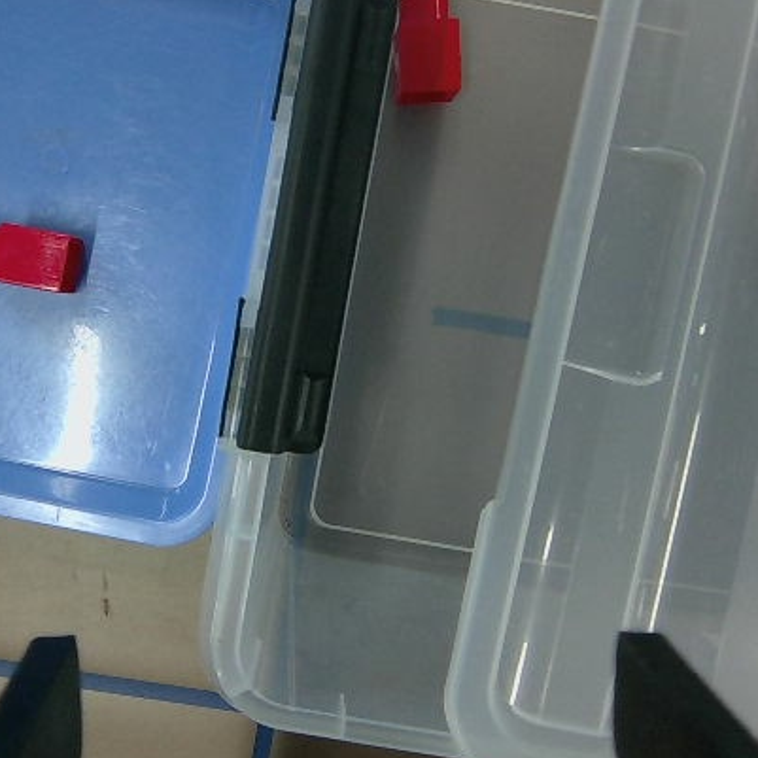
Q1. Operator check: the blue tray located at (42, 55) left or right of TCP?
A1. Left.

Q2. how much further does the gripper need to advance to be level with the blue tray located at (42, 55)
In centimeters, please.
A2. 34.8 centimetres.

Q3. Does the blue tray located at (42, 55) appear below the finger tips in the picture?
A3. No.

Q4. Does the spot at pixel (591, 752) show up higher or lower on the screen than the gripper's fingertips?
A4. Lower.

